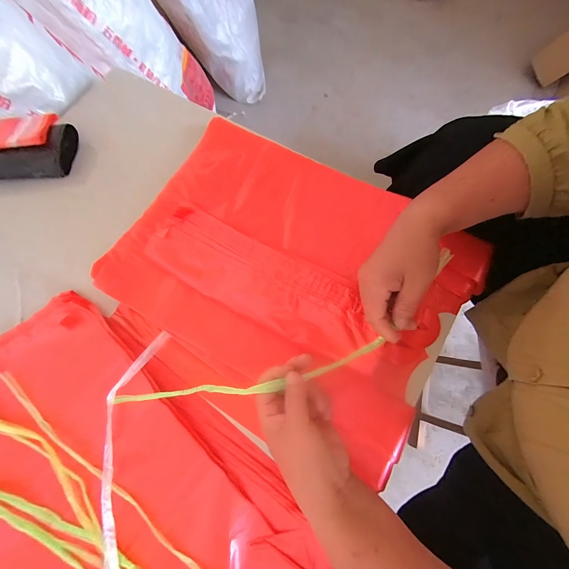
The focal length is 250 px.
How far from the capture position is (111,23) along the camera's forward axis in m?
0.558

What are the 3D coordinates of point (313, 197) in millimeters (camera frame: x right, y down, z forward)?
(49, -148, 427)

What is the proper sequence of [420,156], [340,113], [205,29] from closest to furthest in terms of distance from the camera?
[420,156] → [205,29] → [340,113]

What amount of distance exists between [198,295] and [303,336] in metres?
0.160

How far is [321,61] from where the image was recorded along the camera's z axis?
0.942 metres

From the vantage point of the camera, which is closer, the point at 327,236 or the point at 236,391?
the point at 236,391

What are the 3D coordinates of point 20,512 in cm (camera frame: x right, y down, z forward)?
(-30.1, 26.1, 28.7)

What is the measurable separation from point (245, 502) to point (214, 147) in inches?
20.20

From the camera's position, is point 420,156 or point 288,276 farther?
point 420,156

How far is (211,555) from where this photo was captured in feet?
0.919

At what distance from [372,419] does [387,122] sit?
1010 mm

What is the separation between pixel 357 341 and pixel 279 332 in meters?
0.103

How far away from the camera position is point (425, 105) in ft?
3.023

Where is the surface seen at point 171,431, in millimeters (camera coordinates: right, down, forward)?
(-141, 184, 315)

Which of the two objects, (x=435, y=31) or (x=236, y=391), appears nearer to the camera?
(x=236, y=391)

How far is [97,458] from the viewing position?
12.02 inches

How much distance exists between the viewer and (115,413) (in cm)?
31.9

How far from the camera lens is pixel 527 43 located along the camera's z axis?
3.159 ft

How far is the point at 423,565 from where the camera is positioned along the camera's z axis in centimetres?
21.9

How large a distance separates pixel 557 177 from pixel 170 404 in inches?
20.19

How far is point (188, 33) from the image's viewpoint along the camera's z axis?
0.785 metres

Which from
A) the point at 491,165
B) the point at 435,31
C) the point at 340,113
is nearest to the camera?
the point at 491,165

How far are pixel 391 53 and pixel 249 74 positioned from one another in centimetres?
60.6
